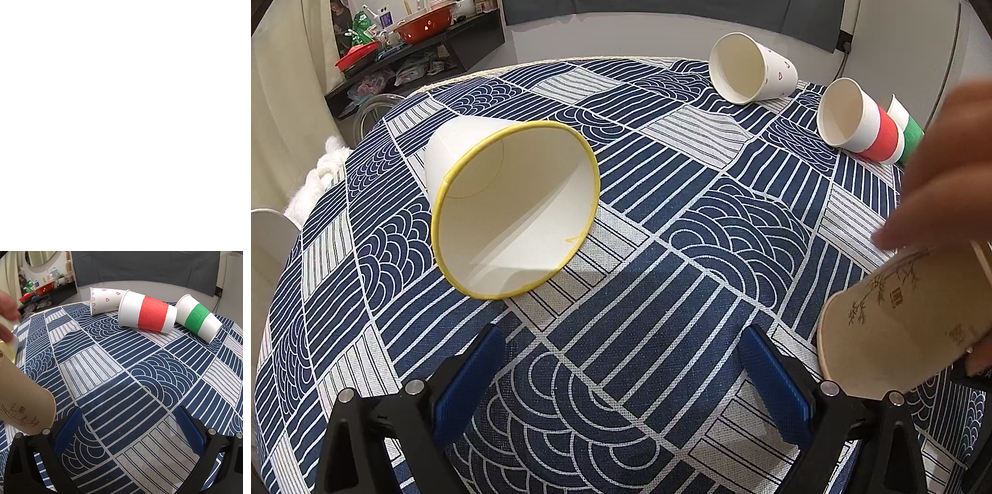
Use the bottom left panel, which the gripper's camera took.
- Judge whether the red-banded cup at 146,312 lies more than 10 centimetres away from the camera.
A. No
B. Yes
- B
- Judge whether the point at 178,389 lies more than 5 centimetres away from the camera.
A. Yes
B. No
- A
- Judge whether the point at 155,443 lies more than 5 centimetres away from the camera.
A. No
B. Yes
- B
